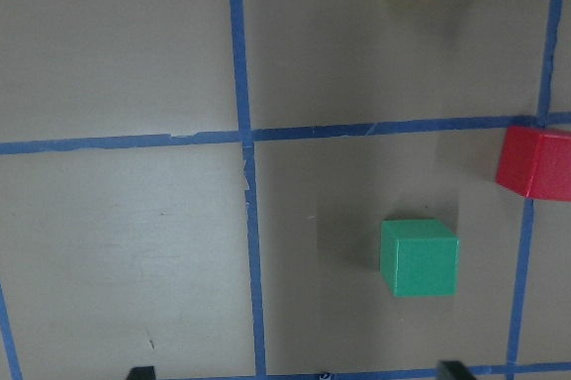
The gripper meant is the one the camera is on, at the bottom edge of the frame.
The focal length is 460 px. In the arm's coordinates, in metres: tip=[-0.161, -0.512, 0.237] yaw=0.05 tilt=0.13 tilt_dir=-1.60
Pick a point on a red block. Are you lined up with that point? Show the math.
Red block: pixel (534, 167)
Spot straight below the gripper: (276, 206)
Error right in the picture ≈ 0.190 m
Error up in the picture ≈ 0.039 m
Picture right, in the arm's axes = (cos(yaw), sin(yaw)) = (cos(0.05), sin(0.05)) = (0.999, 0.050)
Picture up, in the arm's axes = (-sin(yaw), cos(yaw)) = (-0.050, 0.999)
Move = error right × picture right + error up × picture up = 0.190 × (0.999, 0.050) + 0.039 × (-0.050, 0.999) = (0.188, 0.048) m
New position = tip + move = (-0.161, -0.512) + (0.188, 0.048) = (0.027, -0.464) m
Length of the move = √(0.188² + 0.048²) = 0.194 m
Lined up (within 0.02 m)? 0.194 ≥ 0.02, so no
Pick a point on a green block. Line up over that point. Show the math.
Green block: pixel (420, 247)
Spot straight below the gripper: (276, 206)
Error right in the picture ≈ 0.111 m
Error up in the picture ≈ -0.023 m
Picture right, in the arm's axes = (cos(yaw), sin(yaw)) = (cos(0.05), sin(0.05)) = (0.999, 0.050)
Picture up, in the arm's axes = (-sin(yaw), cos(yaw)) = (-0.050, 0.999)
Move = error right × picture right + error up × picture up = 0.111 × (0.999, 0.050) + (-0.023) × (-0.050, 0.999) = (0.112, -0.017) m
New position = tip + move = (-0.161, -0.512) + (0.112, -0.017) = (-0.049, -0.529) m
Length of the move = √(0.112² + (-0.017)²) = 0.113 m
Already lined up (within 0.02 m)? 0.113 ≥ 0.02, so no
